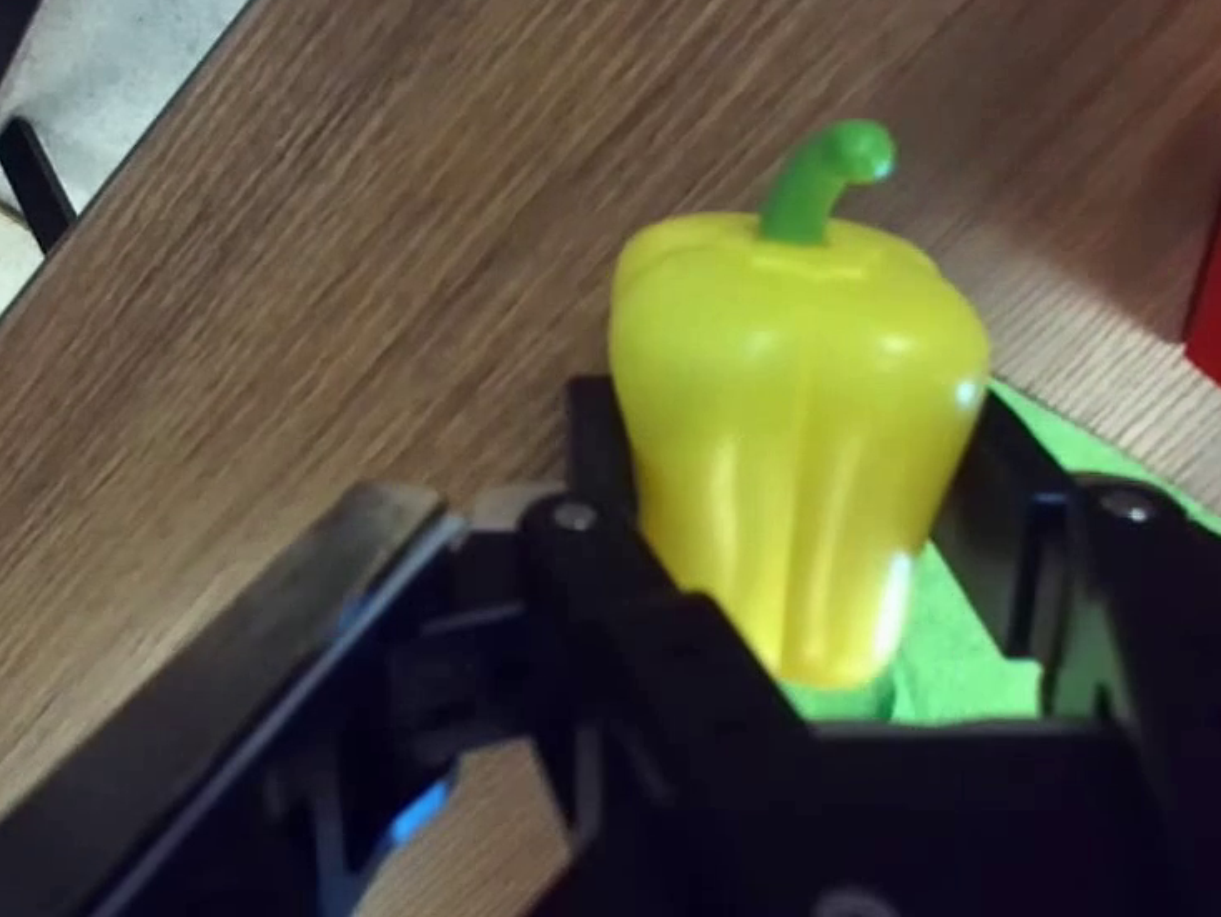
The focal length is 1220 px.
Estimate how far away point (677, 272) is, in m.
0.150
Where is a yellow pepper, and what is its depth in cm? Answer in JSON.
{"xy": [800, 345], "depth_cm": 14.3}
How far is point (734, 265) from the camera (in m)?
0.149
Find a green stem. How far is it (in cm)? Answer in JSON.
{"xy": [844, 157], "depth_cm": 14.8}
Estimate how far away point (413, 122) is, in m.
0.241
